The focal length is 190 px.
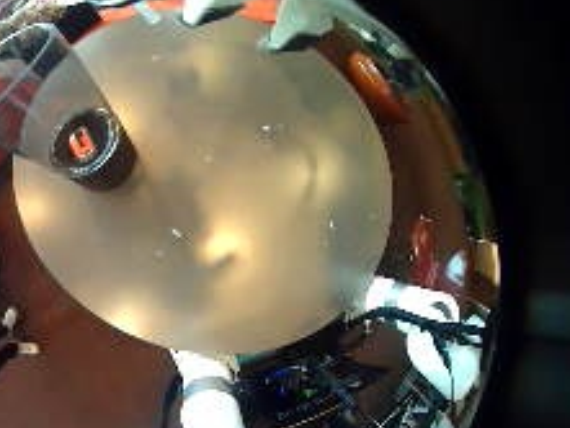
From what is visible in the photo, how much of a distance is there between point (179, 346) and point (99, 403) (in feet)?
4.807

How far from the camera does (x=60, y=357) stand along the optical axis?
397 mm

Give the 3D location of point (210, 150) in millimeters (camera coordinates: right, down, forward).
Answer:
(-114, -113, 332)

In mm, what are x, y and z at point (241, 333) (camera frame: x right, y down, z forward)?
(-59, 212, 313)

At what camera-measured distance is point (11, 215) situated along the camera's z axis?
1.366 feet

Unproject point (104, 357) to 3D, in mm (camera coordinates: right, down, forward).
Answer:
(-1010, 880, 594)

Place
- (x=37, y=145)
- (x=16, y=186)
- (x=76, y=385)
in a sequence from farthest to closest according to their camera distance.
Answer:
(x=76, y=385), (x=16, y=186), (x=37, y=145)

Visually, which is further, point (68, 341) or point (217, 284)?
point (68, 341)

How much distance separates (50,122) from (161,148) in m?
0.211

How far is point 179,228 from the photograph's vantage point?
0.934 feet

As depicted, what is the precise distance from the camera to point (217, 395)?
0.199m

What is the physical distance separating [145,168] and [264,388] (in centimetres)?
61.3

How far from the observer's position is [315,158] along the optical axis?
1.426 feet

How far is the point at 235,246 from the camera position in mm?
326

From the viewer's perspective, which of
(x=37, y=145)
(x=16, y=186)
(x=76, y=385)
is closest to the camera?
(x=37, y=145)

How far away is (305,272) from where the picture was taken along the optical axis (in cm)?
38.7

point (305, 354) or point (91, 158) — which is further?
point (305, 354)

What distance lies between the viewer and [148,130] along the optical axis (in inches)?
11.34

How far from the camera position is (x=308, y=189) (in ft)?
1.349

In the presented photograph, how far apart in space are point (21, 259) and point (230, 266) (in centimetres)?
148.1

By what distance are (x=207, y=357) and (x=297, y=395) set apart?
29.7 centimetres

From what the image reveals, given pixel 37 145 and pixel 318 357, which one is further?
pixel 318 357

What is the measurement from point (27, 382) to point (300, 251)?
2.153 metres
